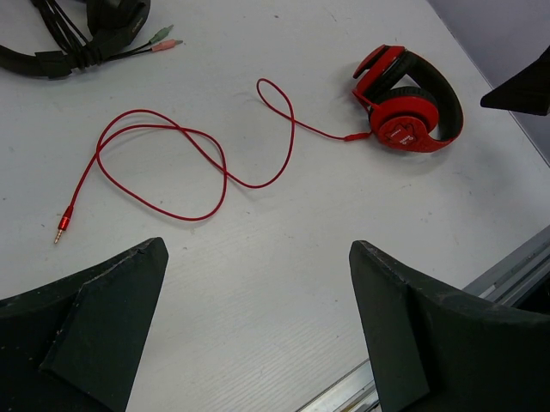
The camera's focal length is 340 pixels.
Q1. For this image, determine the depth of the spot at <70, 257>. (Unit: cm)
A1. 30.8 centimeters

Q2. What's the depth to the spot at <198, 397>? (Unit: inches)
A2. 11.8 inches

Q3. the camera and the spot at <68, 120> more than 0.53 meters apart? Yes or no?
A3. no

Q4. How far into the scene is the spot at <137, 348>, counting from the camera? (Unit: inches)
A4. 4.8 inches

